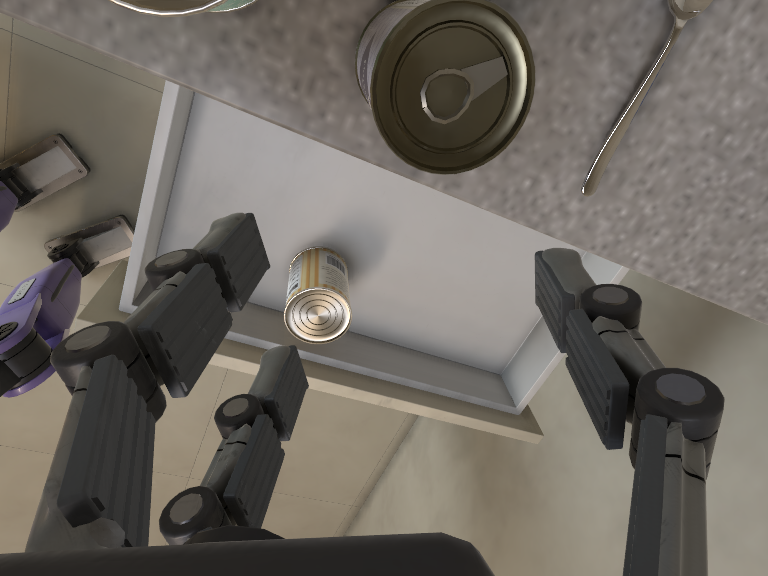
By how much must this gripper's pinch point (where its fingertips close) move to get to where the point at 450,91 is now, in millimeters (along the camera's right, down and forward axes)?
(16, -77, 10)

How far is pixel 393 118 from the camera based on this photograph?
6.54 inches

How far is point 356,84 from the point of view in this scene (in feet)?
0.782

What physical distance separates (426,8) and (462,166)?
0.053m

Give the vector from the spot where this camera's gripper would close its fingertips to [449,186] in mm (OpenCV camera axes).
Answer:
(31, -67, 118)

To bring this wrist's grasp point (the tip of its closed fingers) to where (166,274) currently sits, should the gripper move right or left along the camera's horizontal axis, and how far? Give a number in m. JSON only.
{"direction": "left", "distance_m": 0.062}

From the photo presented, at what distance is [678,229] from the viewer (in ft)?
0.996

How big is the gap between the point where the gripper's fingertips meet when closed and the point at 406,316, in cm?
50.2

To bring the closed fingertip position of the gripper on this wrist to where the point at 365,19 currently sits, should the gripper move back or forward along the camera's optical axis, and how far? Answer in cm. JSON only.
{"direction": "forward", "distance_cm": 7.0}

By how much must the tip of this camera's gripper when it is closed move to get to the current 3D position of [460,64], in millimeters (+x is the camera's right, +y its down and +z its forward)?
(19, -84, 6)

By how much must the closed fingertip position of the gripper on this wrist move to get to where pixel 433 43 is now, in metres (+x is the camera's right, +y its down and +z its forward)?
(0.010, -0.089, 0.002)

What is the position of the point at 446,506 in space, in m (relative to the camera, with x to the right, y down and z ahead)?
(0.168, 0.587, 1.276)

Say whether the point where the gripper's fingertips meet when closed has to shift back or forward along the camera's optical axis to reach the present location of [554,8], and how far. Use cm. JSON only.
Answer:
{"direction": "forward", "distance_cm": 7.7}

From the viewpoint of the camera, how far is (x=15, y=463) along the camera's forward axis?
4.918 feet

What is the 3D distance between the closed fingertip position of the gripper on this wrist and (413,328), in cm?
51.5

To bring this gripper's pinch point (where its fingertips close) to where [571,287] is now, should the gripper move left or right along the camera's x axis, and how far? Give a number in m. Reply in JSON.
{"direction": "right", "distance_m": 0.046}

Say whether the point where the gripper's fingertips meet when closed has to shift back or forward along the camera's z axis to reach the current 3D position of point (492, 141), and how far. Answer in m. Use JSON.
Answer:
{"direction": "forward", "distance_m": 0.020}

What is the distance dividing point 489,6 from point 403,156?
0.053m

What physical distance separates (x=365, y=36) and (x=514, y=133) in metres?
0.092

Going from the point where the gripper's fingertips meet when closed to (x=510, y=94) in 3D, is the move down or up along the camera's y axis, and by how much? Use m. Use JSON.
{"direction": "up", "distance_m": 0.076}
